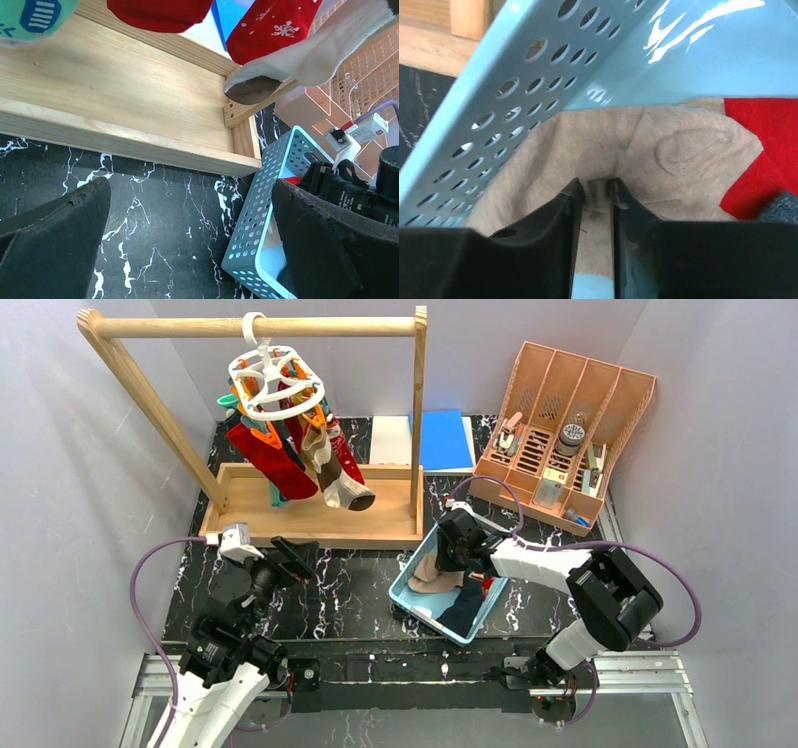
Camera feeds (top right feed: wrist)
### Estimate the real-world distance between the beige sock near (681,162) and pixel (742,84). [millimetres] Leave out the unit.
47

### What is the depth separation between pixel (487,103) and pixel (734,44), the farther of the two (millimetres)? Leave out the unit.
39

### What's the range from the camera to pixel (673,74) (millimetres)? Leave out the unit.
131

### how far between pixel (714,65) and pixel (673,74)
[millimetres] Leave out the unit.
19

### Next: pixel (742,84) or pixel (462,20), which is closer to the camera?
pixel (462,20)

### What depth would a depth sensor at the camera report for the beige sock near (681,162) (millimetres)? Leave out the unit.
134

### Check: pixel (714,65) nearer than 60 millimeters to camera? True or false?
false

